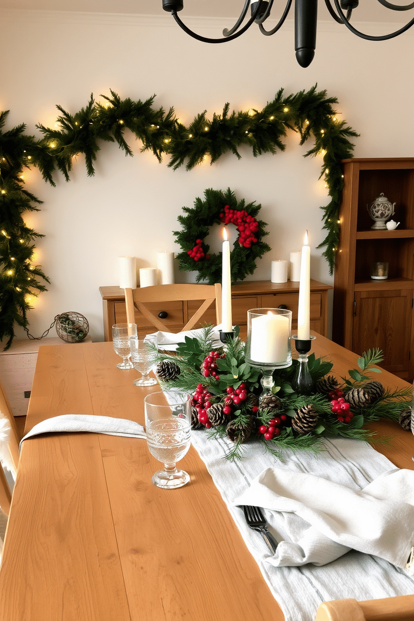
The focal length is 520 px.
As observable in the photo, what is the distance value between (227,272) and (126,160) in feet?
7.72

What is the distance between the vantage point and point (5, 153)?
3.19m

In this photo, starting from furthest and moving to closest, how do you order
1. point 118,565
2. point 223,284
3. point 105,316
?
point 105,316 > point 223,284 > point 118,565

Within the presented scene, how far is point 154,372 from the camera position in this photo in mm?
1441

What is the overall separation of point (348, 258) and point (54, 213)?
6.44 ft

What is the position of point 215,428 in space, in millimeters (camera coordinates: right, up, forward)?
(18, -265, 1174)

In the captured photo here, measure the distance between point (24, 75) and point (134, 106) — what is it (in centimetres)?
69

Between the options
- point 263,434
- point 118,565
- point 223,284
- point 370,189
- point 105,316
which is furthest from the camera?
point 370,189

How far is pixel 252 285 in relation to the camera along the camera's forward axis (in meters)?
3.47

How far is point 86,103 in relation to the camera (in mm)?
3295

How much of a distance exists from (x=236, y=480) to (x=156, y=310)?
7.64 feet

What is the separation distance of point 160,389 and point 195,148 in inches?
90.7

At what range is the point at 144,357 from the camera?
1.46 m

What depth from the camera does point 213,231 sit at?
3605mm

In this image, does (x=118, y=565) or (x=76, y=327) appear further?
(x=76, y=327)

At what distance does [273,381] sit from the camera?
1141 millimetres

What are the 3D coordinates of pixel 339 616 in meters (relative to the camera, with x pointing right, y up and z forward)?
(0.10, -0.23, 0.40)

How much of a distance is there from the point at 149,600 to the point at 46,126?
124 inches

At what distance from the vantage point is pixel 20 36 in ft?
10.4

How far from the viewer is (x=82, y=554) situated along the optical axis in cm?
77

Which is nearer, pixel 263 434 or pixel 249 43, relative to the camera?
pixel 263 434

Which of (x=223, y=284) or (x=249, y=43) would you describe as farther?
(x=249, y=43)

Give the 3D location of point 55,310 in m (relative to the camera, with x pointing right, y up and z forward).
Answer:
(-1.01, 0.00, 3.48)
